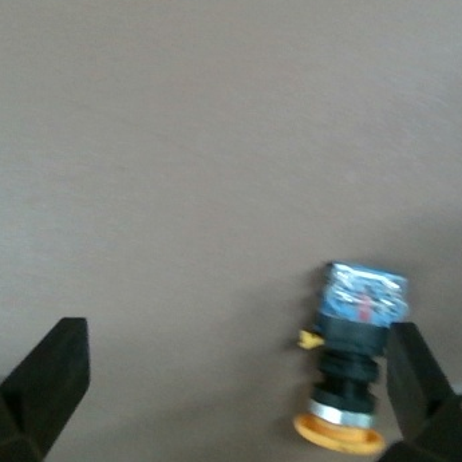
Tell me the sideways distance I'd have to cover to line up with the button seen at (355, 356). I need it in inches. Right by 1.8 in.
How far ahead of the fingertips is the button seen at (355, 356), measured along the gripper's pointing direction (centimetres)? 5.8 cm.
